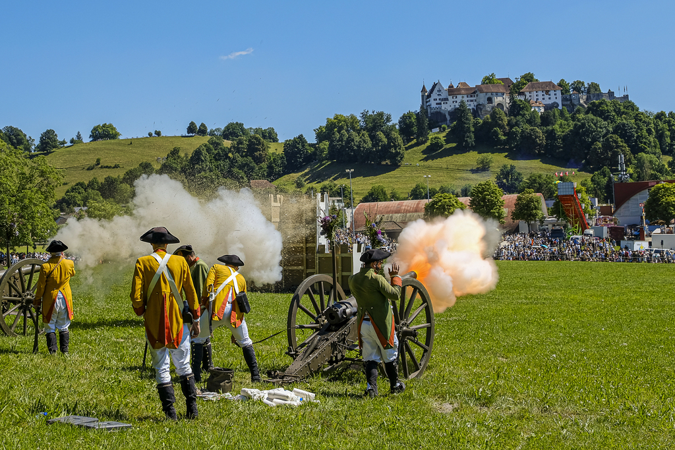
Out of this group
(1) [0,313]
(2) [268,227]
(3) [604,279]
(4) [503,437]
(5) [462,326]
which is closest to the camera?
(4) [503,437]

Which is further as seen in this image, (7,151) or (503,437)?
(7,151)

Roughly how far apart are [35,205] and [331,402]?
84.8 feet

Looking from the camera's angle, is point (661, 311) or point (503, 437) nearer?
point (503, 437)

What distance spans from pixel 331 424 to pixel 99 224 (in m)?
13.0

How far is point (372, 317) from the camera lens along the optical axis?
713 cm

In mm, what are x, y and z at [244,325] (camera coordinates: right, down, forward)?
(-1238, 1338, 7582)

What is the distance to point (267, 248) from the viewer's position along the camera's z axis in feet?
66.9

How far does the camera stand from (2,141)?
30703mm

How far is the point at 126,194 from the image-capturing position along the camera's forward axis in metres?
17.8

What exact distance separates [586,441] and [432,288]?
200 inches

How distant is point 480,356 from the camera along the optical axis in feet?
32.5

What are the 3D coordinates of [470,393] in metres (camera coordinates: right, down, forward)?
(1.70, 2.15, 7.29)

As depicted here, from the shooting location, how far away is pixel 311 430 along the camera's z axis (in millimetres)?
5598

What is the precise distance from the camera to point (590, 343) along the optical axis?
36.9ft

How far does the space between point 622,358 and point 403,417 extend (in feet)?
18.0

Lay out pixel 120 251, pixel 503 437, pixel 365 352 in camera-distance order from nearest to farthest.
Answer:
pixel 503 437
pixel 365 352
pixel 120 251

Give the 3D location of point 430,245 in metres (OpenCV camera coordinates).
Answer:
(1.83, 0.40, 11.23)

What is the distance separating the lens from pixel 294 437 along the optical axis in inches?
211

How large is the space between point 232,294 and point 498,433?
3706mm

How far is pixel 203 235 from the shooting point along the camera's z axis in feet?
61.8

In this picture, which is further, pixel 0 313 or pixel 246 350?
pixel 0 313

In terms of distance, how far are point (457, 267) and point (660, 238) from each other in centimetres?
4489
